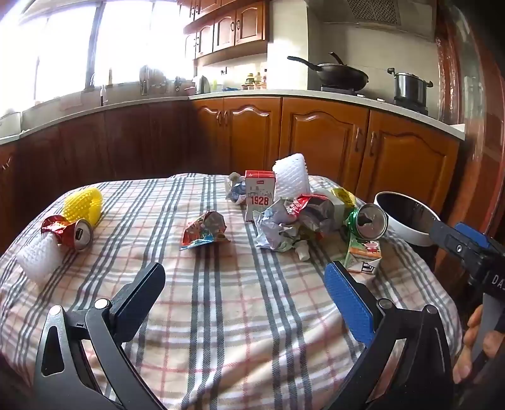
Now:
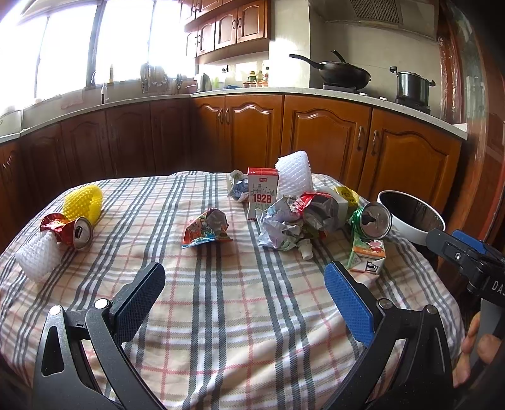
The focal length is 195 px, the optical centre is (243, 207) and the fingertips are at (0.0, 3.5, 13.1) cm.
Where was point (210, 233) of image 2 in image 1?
[209, 234]
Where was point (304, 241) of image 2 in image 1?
[300, 242]
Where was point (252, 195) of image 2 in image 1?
[250, 197]
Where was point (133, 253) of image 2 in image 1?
[133, 255]
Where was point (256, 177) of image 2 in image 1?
[253, 180]
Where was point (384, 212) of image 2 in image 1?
[380, 213]
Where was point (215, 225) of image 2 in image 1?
[213, 227]
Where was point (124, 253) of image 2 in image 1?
[124, 255]
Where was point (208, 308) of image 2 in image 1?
[206, 308]
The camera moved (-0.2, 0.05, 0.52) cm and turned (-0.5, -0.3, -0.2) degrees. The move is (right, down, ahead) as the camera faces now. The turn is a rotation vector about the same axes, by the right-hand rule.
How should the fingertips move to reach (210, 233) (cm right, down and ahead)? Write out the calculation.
Same point in image 1: (209, 234)
Lens distortion: small
Corrected for the turn = (209, 234) rotated by (0.5, 0.3, 0.2) degrees = (210, 232)
Disparity in y = 232 - 233 = -1 px, too small to triangulate
Depth by eye ≈ 25.8 cm
Right of the camera = (x - centre x) × depth / focal length = (210 - 243) × 25.8 / 195 = -4.4 cm
Down from the camera = (y - centre y) × depth / focal length = (233 - 207) × 25.8 / 195 = 3.4 cm
From the fingertips = (right, down, depth) - fingertips = (-4.4, 3.4, 25.8) - (0.0, 3.5, 13.1) = (-4.4, -0.1, 12.7) cm
Between the fingers? no
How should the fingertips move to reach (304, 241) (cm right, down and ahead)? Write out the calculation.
Same point in image 1: (300, 242)
Lens distortion: small
Corrected for the turn = (300, 242) rotated by (0.5, 0.3, 0.2) degrees = (301, 240)
Disparity in x = 301 - 304 = -3 px, too small to triangulate
Depth by eye ≈ 25.8 cm
Right of the camera ≈ 8.4 cm
Down from the camera ≈ 4.7 cm
From the fingertips = (right, down, depth) - fingertips = (8.4, 4.7, 25.8) - (0.0, 3.5, 13.1) = (8.4, 1.2, 12.7) cm
Between the fingers? no
